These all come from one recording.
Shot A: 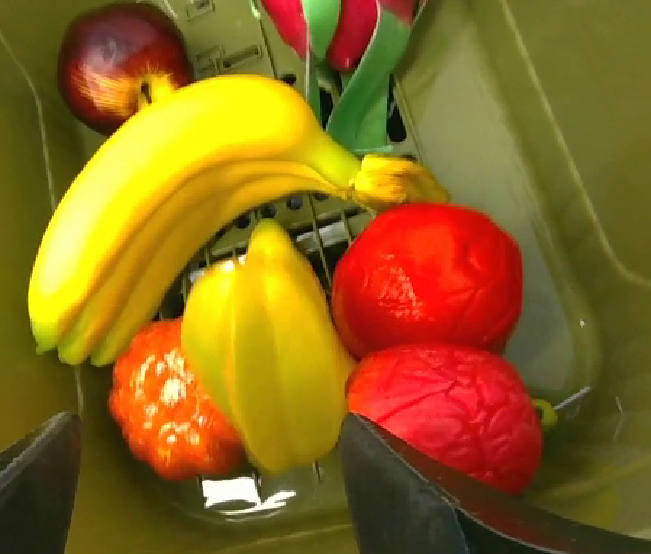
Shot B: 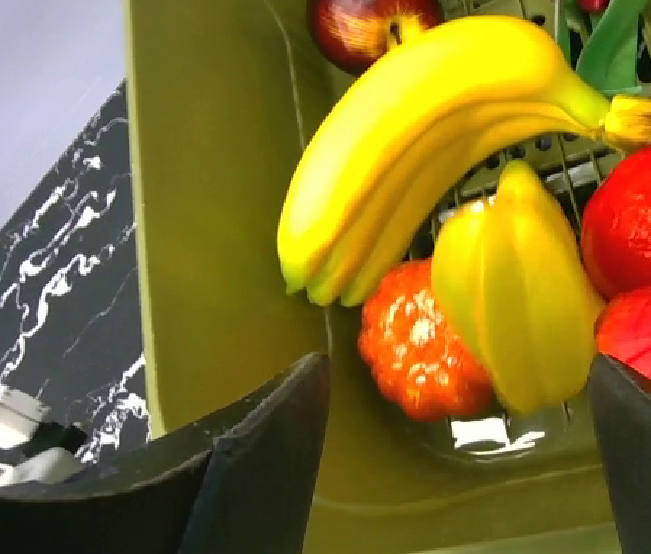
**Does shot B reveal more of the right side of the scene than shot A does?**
no

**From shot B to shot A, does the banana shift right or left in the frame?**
left

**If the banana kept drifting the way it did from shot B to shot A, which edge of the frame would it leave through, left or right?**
left

